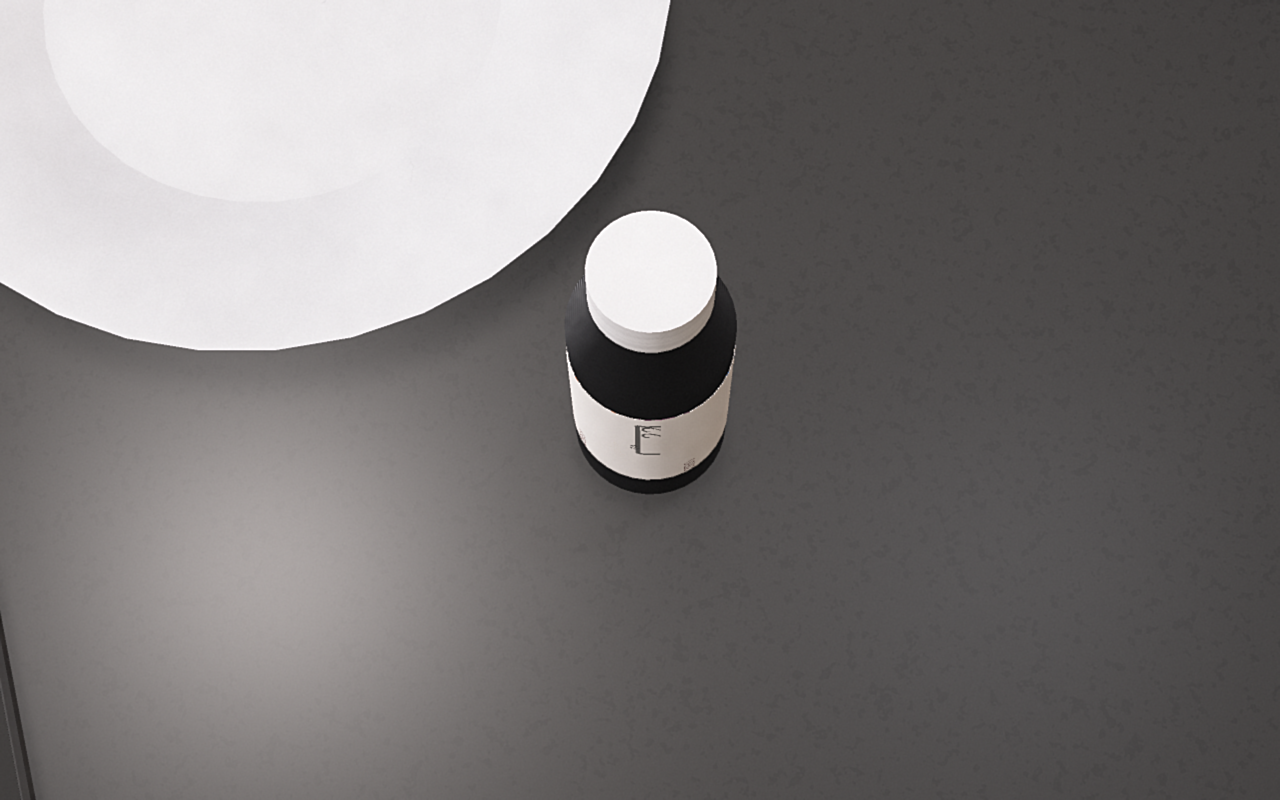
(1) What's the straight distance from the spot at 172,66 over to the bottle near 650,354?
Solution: 210 mm.
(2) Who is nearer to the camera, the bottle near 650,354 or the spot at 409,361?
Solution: The bottle near 650,354.
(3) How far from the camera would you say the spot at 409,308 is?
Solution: 532 mm.
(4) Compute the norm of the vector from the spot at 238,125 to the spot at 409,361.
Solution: 90 mm.
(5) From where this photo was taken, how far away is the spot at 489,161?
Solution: 553 mm.
